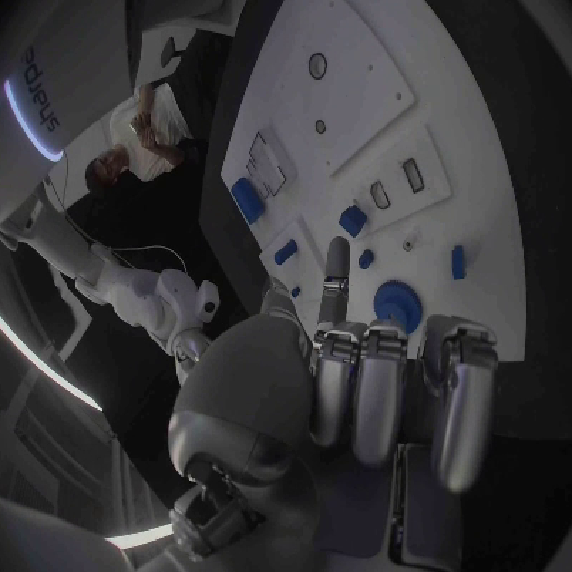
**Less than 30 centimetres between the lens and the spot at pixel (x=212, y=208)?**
no

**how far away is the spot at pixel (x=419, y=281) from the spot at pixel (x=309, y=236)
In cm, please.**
about 14.4 centimetres

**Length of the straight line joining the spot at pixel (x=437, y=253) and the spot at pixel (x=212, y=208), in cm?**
about 49.0 centimetres

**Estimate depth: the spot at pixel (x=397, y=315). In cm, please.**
about 18.6 centimetres

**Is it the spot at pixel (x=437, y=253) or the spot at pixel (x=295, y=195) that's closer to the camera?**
the spot at pixel (x=437, y=253)

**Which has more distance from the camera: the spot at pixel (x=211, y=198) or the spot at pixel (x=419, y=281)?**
the spot at pixel (x=211, y=198)

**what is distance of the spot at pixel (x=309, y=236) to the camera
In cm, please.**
about 25.5 centimetres

